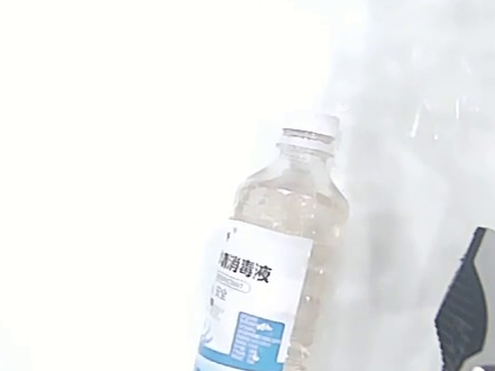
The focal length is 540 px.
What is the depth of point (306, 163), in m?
0.288
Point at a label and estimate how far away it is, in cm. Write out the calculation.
Position in the image: (253, 299)
Edges: (207, 305), (292, 325)
Span in pixels = sqrt((292 - 207)^2 + (325 - 305)^2) = 87 px
Actual span: about 4.5 cm
Depth = focal length * actual span / span in pixels = 540 * 4.5 / 87 = 27.9 cm
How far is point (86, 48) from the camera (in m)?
0.345
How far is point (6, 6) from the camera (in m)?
0.349
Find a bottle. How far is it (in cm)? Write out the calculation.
Position in the image: (289, 216)
Edges: (217, 268), (327, 292)
Span in pixels = sqrt((327 - 217)^2 + (292 - 268)^2) = 113 px
Actual span: about 5.9 cm
Depth = focal length * actual span / span in pixels = 540 * 5.9 / 113 = 28.2 cm
